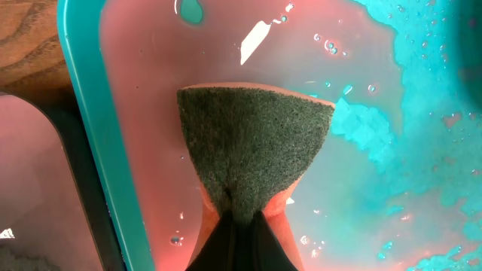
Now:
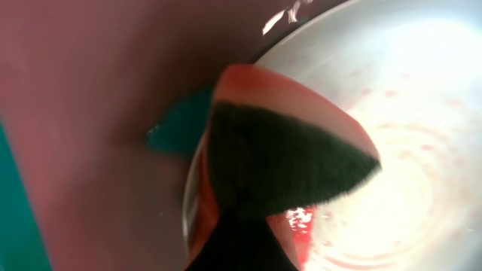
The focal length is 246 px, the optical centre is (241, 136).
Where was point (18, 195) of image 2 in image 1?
[125, 173]
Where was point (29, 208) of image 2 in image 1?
[131, 183]
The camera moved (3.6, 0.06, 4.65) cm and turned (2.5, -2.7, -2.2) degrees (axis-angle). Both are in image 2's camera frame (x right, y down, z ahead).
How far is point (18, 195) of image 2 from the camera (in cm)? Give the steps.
Same point in image 1: (125, 173)
Lens distortion: small
Without the rotation = (125, 173) rotated by (-2.5, 2.7, 2.2) degrees = (137, 179)
Disparity in x = 137 - 18 = 119 px
Pixels from centre = 137 - 241 = -104 px
Depth = (focal length × move right - pixels from centre × move ahead) / disparity = (246 × 3.6 - (-104) × 4.65) / 119 = (885.6 - (-483.6)) / 119 = 1369.2 / 119 = 11.5 cm
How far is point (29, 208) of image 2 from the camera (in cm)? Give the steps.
Same point in image 1: (131, 183)
Lens distortion: small
Without the rotation = (131, 183) rotated by (-2.5, 2.7, 2.2) degrees = (142, 189)
Disparity in x = 142 - 29 = 113 px
Pixels from centre = 142 - 241 = -99 px
Depth = (focal length × move right - pixels from centre × move ahead) / disparity = (246 × 3.6 - (-99) × 4.65) / 113 = (885.6 - (-460.35)) / 113 = 1345.95 / 113 = 11.9 cm
